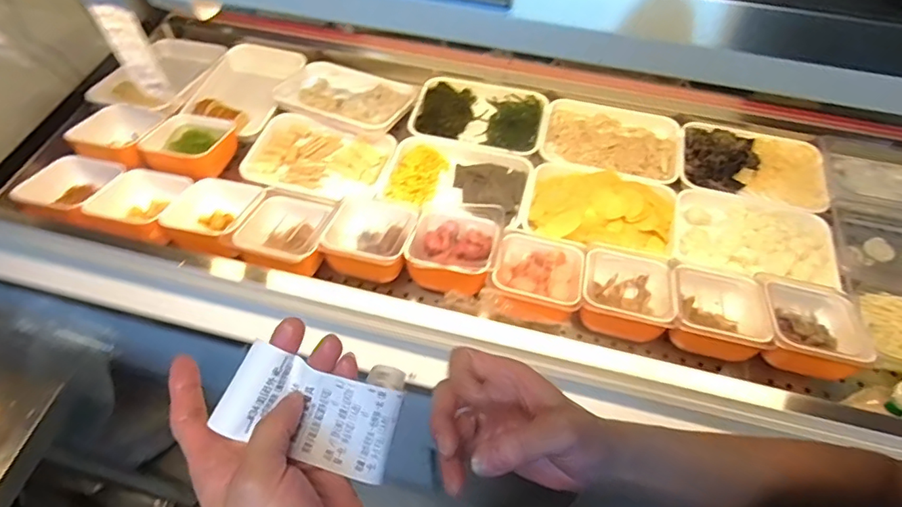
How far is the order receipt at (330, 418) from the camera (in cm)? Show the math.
Edge pixels: (227, 386), (392, 441)
Actual size: about 10.3 cm
Apparent size = sqrt((392 - 227)^2 + (441 - 386)^2) = 174 px
Focal length: about 510 px
Distance from the camera = focal length * actual size / apparent size = 510 * 10.3 / 174 = 30.2 cm
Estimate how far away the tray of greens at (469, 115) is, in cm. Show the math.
Edge pixels: (416, 101), (541, 125)
Actual size: about 29.5 cm
Apparent size = sqrt((541 - 416)^2 + (125 - 101)^2) = 127 px
Distance from the camera = focal length * actual size / apparent size = 510 * 29.5 / 127 = 118.5 cm
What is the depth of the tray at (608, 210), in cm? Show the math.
Edge pixels: (524, 195), (673, 221)
Actual size: about 30.2 cm
Apparent size = sqrt((673 - 524)^2 + (221 - 195)^2) = 151 px
Distance from the camera = focal length * actual size / apparent size = 510 * 30.2 / 151 = 102.0 cm
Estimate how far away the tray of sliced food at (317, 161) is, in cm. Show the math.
Edge pixels: (253, 144), (380, 174)
Actual size: about 27.9 cm
Apparent size = sqrt((380 - 253)^2 + (174 - 144)^2) = 130 px
Distance from the camera = focal length * actual size / apparent size = 510 * 27.9 / 130 = 109.5 cm
